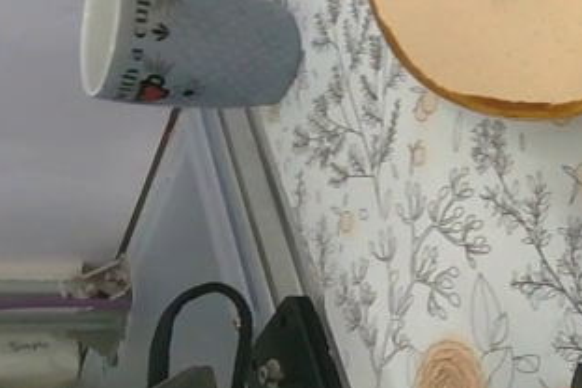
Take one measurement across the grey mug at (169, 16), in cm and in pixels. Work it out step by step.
Actual span ≈ 9.9 cm
Endpoints: (82, 9), (297, 28)
Span in pixels = √((297 - 82)² + (28 - 9)²) = 216 px
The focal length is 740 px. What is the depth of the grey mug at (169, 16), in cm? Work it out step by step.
Distance from the camera = focal length × actual span / span in pixels = 740 × 9.9 / 216 = 33.9 cm
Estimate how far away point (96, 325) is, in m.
0.606
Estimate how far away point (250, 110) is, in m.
0.400
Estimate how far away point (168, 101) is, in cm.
33.4
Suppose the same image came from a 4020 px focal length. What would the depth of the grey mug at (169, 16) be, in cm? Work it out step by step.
Distance from the camera = focal length × actual span / span in pixels = 4020 × 9.9 / 216 = 184.2 cm
